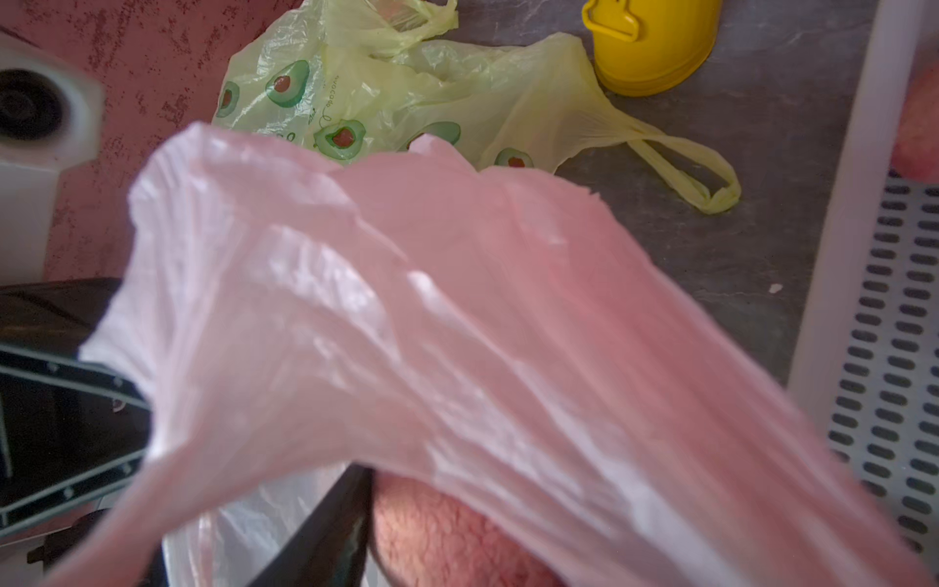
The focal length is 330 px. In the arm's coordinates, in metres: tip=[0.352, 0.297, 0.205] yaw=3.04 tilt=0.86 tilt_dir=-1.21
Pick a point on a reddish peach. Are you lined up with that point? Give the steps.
Reddish peach: pixel (446, 538)
Going straight down, the gripper lands at: (465, 475)
Offset right in the image ≈ 0.005 m (measured in the arm's xy plane; from this camera angle, the point appears left of the landing spot)
Offset up in the image ≈ -0.008 m
Image right, in the arm's axes = (cos(yaw), sin(yaw)) = (cos(3.04), sin(3.04)) = (-0.995, 0.101)
Image up, in the arm's axes = (-sin(yaw), cos(yaw)) = (-0.101, -0.995)
Move = offset right · image right + offset up · image up = 0.005 · (-0.995, 0.101) + (-0.008) · (-0.101, -0.995) = (-0.004, 0.008) m
Target = tip + move = (0.352, 0.297) + (-0.004, 0.008) = (0.348, 0.305) m
Distance to move = √((-0.004)² + 0.008²) = 0.009 m
Lined up (within 0.02 m)? 0.009 < 0.02, so yes
